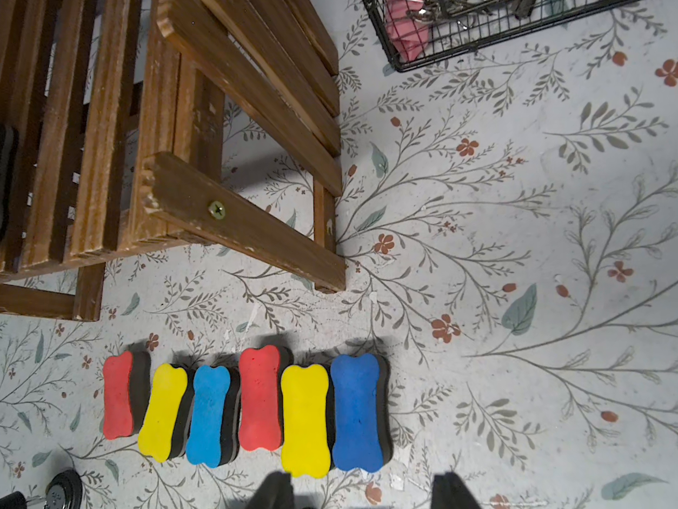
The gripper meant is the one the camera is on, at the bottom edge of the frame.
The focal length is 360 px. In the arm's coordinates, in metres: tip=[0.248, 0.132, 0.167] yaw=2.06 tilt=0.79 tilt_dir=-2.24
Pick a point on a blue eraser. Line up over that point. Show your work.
Blue eraser: at (357, 374)
Where the gripper would land: (458, 426)
Offset right in the image ≈ -0.063 m
Offset up in the image ≈ 0.031 m
Image right, in the arm's axes = (cos(yaw), sin(yaw)) = (cos(2.06), sin(2.06)) = (-0.470, 0.883)
Image up, in the arm's axes = (-sin(yaw), cos(yaw)) = (-0.883, -0.470)
Move = offset right * image right + offset up * image up = -0.063 * (-0.470, 0.883) + 0.031 * (-0.883, -0.470) = (0.002, -0.070) m
New position = tip + move = (0.248, 0.132) + (0.002, -0.070) = (0.250, 0.062) m
Distance to move = sqrt(0.002^2 + (-0.070)^2) = 0.070 m
Already lined up (within 0.02 m)? 0.070 >= 0.02, so no
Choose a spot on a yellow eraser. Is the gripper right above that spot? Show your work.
Yellow eraser: at (303, 381)
Where the gripper would land: (458, 426)
Offset right in the image ≈ -0.106 m
Offset up in the image ≈ 0.027 m
Image right, in the arm's axes = (cos(yaw), sin(yaw)) = (cos(2.06), sin(2.06)) = (-0.470, 0.883)
Image up, in the arm's axes = (-sin(yaw), cos(yaw)) = (-0.883, -0.470)
Move = offset right * image right + offset up * image up = -0.106 * (-0.470, 0.883) + 0.027 * (-0.883, -0.470) = (0.026, -0.106) m
New position = tip + move = (0.248, 0.132) + (0.026, -0.106) = (0.274, 0.026) m
Distance to move = sqrt(0.026^2 + (-0.106)^2) = 0.109 m
Lined up (within 0.02 m)? 0.109 >= 0.02, so no
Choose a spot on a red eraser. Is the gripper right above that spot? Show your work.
Red eraser: at (264, 363)
Where the gripper would land: (458, 426)
Offset right in the image ≈ -0.140 m
Offset up in the image ≈ 0.038 m
Image right, in the arm's axes = (cos(yaw), sin(yaw)) = (cos(2.06), sin(2.06)) = (-0.470, 0.883)
Image up, in the arm's axes = (-sin(yaw), cos(yaw)) = (-0.883, -0.470)
Move = offset right * image right + offset up * image up = -0.140 * (-0.470, 0.883) + 0.038 * (-0.883, -0.470) = (0.032, -0.141) m
New position = tip + move = (0.248, 0.132) + (0.032, -0.141) = (0.280, -0.009) m
Distance to move = sqrt(0.032^2 + (-0.141)^2) = 0.145 m
Lined up (within 0.02 m)? 0.145 >= 0.02, so no
